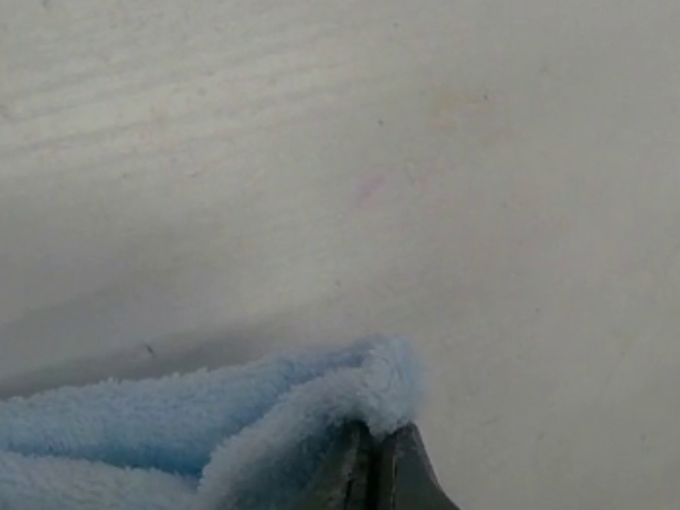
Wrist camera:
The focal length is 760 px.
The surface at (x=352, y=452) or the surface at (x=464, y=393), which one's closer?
the surface at (x=352, y=452)
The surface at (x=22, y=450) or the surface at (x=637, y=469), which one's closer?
the surface at (x=22, y=450)
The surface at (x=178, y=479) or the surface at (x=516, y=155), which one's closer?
the surface at (x=178, y=479)
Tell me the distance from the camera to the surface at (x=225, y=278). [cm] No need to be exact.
21 cm
